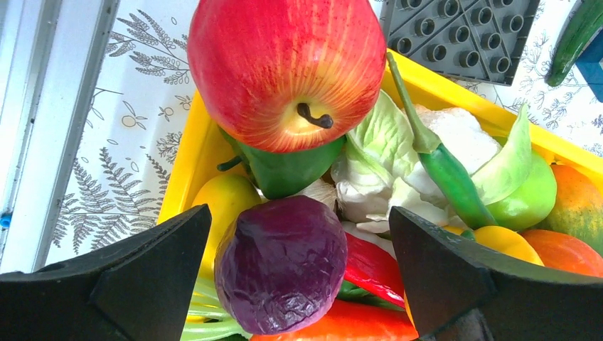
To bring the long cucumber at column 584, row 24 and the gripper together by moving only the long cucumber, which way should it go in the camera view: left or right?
left
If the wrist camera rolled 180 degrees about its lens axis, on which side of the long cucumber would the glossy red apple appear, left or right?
right
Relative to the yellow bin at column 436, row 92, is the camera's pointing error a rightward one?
no
